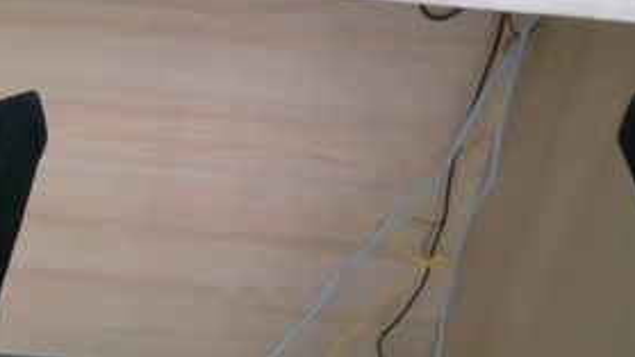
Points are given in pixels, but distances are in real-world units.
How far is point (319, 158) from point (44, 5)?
0.348 m

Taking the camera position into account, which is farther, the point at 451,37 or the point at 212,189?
the point at 212,189

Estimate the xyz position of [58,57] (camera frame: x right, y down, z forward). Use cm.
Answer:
(-28.5, -13.1, 79.8)

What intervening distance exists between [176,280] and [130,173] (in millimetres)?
190

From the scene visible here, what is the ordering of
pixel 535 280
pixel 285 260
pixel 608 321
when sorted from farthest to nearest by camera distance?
pixel 285 260
pixel 535 280
pixel 608 321

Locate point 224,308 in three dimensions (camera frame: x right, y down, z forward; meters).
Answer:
(-0.133, 0.182, 1.049)

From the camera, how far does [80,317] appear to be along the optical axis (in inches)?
42.01

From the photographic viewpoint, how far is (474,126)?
834 millimetres

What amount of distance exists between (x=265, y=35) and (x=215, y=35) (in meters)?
0.053

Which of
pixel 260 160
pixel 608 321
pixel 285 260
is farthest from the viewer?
pixel 285 260

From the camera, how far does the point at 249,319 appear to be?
41.82 inches

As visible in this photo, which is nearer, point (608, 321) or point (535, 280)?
point (608, 321)

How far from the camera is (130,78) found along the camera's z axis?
814mm

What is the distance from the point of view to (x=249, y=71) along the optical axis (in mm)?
809

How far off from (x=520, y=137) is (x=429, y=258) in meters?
0.255

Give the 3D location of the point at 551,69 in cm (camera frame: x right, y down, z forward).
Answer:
(21.3, -10.0, 69.2)

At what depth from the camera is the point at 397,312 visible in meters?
1.031

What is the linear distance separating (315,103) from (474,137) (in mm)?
182

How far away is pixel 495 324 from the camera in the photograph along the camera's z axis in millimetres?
816

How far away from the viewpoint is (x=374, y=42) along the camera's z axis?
784 mm

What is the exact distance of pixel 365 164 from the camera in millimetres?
887

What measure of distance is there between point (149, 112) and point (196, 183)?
0.371 feet

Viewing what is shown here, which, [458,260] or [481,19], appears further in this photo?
[458,260]
